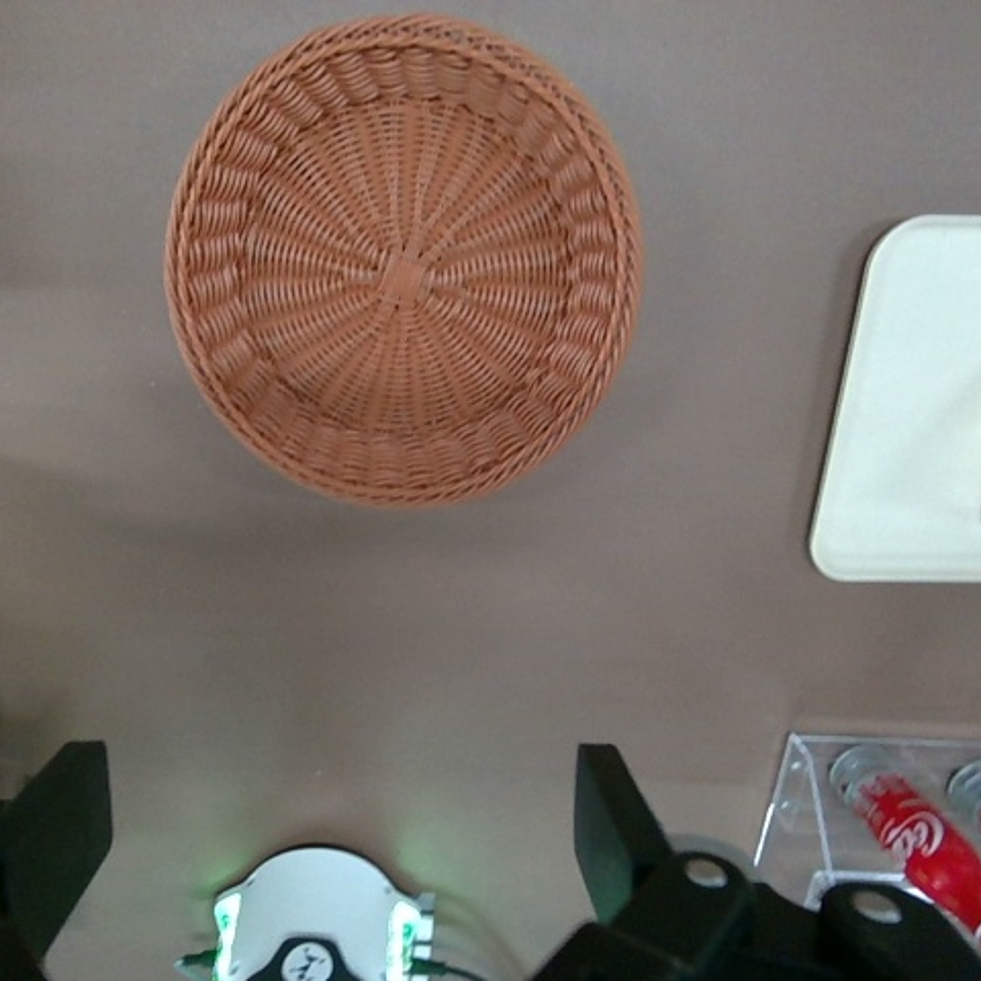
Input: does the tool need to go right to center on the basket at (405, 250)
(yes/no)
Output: Yes.
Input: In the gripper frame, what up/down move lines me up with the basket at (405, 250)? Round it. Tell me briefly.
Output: It's 16 centimeters up in the gripper's frame.
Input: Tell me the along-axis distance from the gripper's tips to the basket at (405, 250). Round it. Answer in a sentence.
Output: The approach-axis offset between the TCP and the basket at (405, 250) is 39 centimeters.
